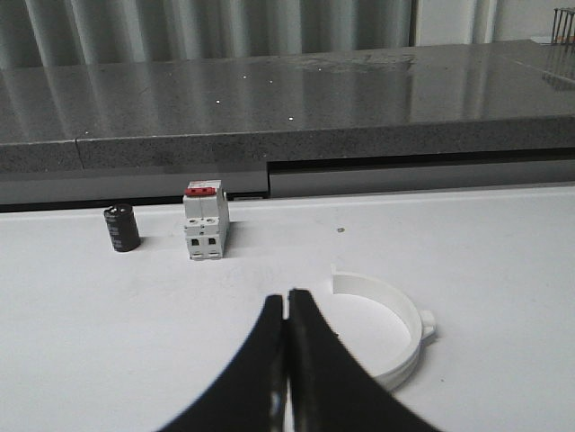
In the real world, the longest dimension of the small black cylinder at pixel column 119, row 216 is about 53 millimeters.
